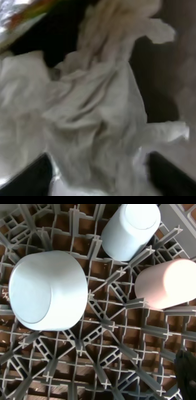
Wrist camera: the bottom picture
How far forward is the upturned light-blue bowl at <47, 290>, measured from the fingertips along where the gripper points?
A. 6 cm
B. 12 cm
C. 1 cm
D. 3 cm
B. 12 cm
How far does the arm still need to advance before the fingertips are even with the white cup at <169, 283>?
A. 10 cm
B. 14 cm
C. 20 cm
B. 14 cm
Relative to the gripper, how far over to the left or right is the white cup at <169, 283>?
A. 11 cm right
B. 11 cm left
A. 11 cm right
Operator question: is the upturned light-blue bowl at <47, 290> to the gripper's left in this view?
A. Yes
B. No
A. Yes
